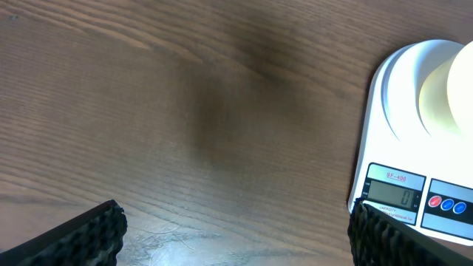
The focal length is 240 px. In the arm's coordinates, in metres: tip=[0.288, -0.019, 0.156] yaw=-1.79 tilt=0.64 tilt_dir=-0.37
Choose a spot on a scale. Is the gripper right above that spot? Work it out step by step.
Scale: at (412, 182)
Where the gripper would land: (219, 191)
Gap right in the image ≈ 0.208 m
Gap up in the image ≈ 0.013 m
Image right, in the arm's axes = (cos(yaw), sin(yaw)) = (cos(-1.79), sin(-1.79)) = (-0.217, -0.976)
Image up, in the arm's axes = (-sin(yaw), cos(yaw)) = (0.976, -0.217)
Move = gap right * image right + gap up * image up = 0.208 * (-0.217, -0.976) + 0.013 * (0.976, -0.217) = (-0.032, -0.206) m
New position = tip + move = (0.288, -0.019) + (-0.032, -0.206) = (0.256, -0.225) m
Length of the move = sqrt((-0.032)^2 + (-0.206)^2) = 0.208 m
Lined up (within 0.02 m)? 0.208 >= 0.02, so no
